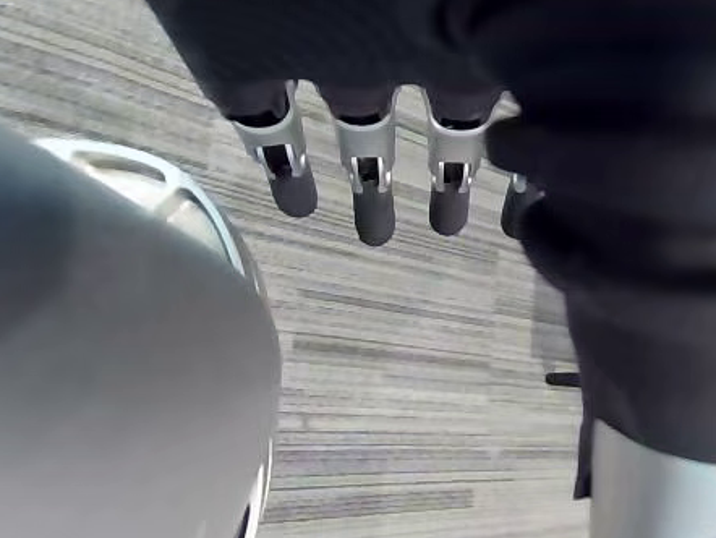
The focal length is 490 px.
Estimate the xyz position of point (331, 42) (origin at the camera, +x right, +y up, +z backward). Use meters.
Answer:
(-0.004, 0.034, -0.079)

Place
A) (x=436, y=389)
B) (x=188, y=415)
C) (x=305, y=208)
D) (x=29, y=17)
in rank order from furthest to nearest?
(x=436, y=389)
(x=29, y=17)
(x=305, y=208)
(x=188, y=415)

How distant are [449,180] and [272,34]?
0.229 feet

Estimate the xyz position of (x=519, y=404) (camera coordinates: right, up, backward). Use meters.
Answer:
(0.288, -0.245, -0.820)

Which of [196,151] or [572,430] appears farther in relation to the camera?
[572,430]

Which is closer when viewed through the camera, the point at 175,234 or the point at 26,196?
the point at 26,196

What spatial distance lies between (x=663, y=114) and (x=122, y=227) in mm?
87

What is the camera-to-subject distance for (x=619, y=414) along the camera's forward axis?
5.7 cm

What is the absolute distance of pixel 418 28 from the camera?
6.6 centimetres

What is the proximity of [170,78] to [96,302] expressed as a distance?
2.062ft

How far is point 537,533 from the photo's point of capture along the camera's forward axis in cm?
79.8

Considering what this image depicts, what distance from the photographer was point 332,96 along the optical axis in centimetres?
9.4

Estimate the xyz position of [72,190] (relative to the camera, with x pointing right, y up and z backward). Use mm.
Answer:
(-46, 12, -88)

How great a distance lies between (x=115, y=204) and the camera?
97mm

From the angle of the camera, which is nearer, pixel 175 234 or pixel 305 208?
pixel 175 234

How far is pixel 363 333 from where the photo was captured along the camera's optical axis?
2.321ft

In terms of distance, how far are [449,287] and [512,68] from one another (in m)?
0.751

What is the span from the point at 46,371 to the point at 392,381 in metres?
0.665

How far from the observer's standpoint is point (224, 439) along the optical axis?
0.107 m

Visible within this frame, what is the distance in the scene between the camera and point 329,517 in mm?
646

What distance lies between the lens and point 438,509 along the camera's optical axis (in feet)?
2.361

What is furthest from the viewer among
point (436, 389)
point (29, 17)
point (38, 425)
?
point (436, 389)

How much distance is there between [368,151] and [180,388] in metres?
0.066
